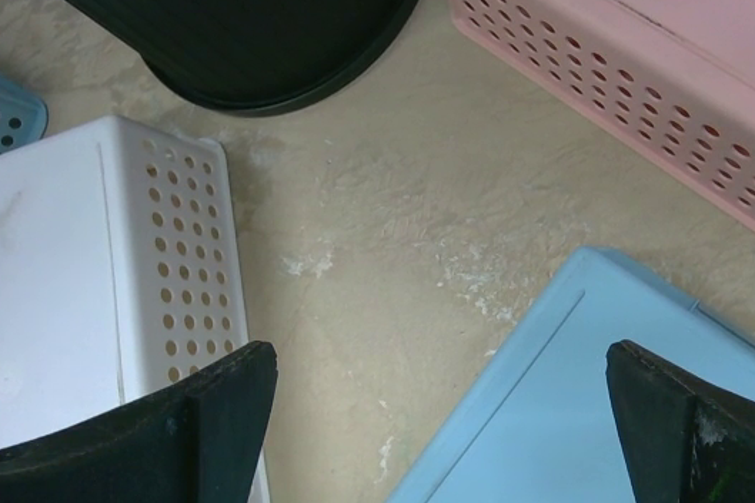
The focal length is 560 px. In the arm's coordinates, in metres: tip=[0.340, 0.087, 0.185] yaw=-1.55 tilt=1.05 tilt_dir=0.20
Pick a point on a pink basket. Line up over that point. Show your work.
Pink basket: at (731, 61)
Going straight down, the gripper lands at: (507, 358)
Error right in the image: about 0.092 m
Error up in the image: about 0.113 m
Image right, in the arm's axes = (cos(yaw), sin(yaw)) = (cos(-1.55), sin(-1.55)) = (0.021, -1.000)
Image up, in the arm's axes = (-sin(yaw), cos(yaw)) = (1.000, 0.021)
Move = error right * image right + error up * image up = 0.092 * (0.021, -1.000) + 0.113 * (1.000, 0.021) = (0.115, -0.090) m
New position = tip + move = (0.340, 0.087) + (0.115, -0.090) = (0.455, -0.003) m
Length of the move = sqrt(0.115^2 + (-0.090)^2) = 0.146 m
Lined up before moving (within 0.02 m)? 0.146 >= 0.02, so no
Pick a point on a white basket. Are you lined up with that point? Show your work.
White basket: at (110, 282)
Going straight down, the gripper lands at: (507, 358)
Error right in the image: about -0.211 m
Error up in the image: about 0.042 m
Image right, in the arm's axes = (cos(yaw), sin(yaw)) = (cos(-1.55), sin(-1.55)) = (0.021, -1.000)
Image up, in the arm's axes = (-sin(yaw), cos(yaw)) = (1.000, 0.021)
Move = error right * image right + error up * image up = -0.211 * (0.021, -1.000) + 0.042 * (1.000, 0.021) = (0.038, 0.212) m
New position = tip + move = (0.340, 0.087) + (0.038, 0.212) = (0.378, 0.299) m
Length of the move = sqrt(0.038^2 + 0.212^2) = 0.215 m
Lined up (within 0.02 m)? 0.215 >= 0.02, so no
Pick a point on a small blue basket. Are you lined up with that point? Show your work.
Small blue basket: at (12, 114)
Going straight down, the gripper lands at: (507, 358)
Error right in the image: about -0.382 m
Error up in the image: about 0.188 m
Image right, in the arm's axes = (cos(yaw), sin(yaw)) = (cos(-1.55), sin(-1.55)) = (0.021, -1.000)
Image up, in the arm's axes = (-sin(yaw), cos(yaw)) = (1.000, 0.021)
Move = error right * image right + error up * image up = -0.382 * (0.021, -1.000) + 0.188 * (1.000, 0.021) = (0.180, 0.386) m
New position = tip + move = (0.340, 0.087) + (0.180, 0.386) = (0.520, 0.473) m
Length of the move = sqrt(0.180^2 + 0.386^2) = 0.426 m
Lined up (within 0.02 m)? 0.426 >= 0.02, so no
